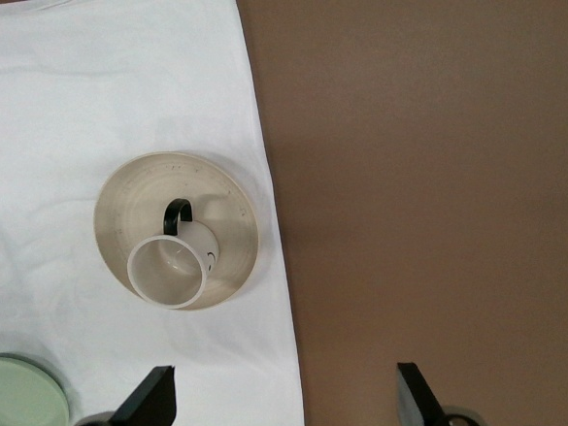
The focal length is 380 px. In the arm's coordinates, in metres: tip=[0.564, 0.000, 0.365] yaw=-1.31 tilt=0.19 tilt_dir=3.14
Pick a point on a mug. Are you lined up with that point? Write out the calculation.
Mug: at (173, 270)
Going straight down, the gripper lands at: (313, 198)
Offset right in the picture ≈ -0.204 m
Offset up in the picture ≈ -0.105 m
Picture right, in the arm's axes = (cos(yaw), sin(yaw)) = (cos(-1.31), sin(-1.31)) = (0.258, -0.966)
Picture up, in the arm's axes = (-sin(yaw), cos(yaw)) = (0.966, 0.258)
Move = offset right × picture right + offset up × picture up = -0.204 × (0.258, -0.966) + (-0.105) × (0.966, 0.258) = (-0.154, 0.170) m
Goal = tip + move = (0.564, 0.000) + (-0.154, 0.170) = (0.410, 0.170) m
Length of the move = √((-0.154)² + 0.170²) = 0.229 m
Lined up (within 0.02 m)? 0.229 ≥ 0.02, so no
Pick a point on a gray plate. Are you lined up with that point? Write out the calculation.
Gray plate: at (129, 200)
Going straight down, the gripper lands at: (313, 198)
Offset right in the picture ≈ -0.251 m
Offset up in the picture ≈ 0.000 m
Picture right, in the arm's axes = (cos(yaw), sin(yaw)) = (cos(-1.31), sin(-1.31)) = (0.258, -0.966)
Picture up, in the arm's axes = (-sin(yaw), cos(yaw)) = (0.966, 0.258)
Move = offset right × picture right + offset up × picture up = -0.251 × (0.258, -0.966) + 0.000 × (0.966, 0.258) = (-0.065, 0.242) m
Goal = tip + move = (0.564, 0.000) + (-0.065, 0.242) = (0.499, 0.242) m
Length of the move = √((-0.065)² + 0.242²) = 0.251 m
Lined up (within 0.02 m)? 0.251 ≥ 0.02, so no
